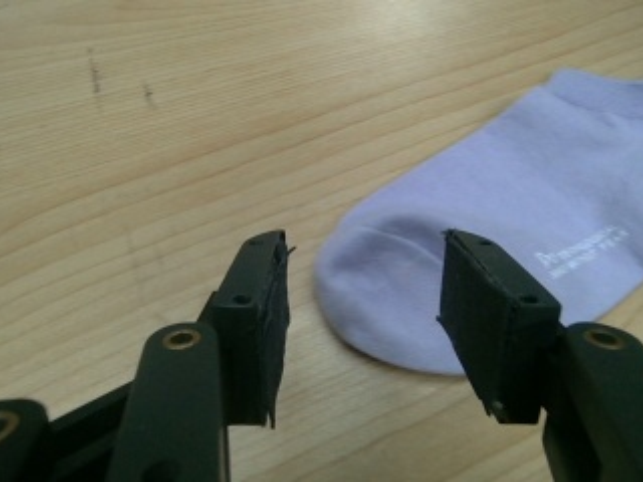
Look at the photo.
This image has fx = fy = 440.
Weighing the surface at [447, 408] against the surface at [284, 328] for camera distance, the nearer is the surface at [284, 328].
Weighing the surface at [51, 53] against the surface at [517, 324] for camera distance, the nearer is the surface at [517, 324].
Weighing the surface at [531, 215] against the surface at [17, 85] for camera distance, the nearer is the surface at [531, 215].
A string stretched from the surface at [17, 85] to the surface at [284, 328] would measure seventeen centimetres.
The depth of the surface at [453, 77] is nineteen centimetres.
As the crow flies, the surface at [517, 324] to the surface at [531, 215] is ten centimetres.
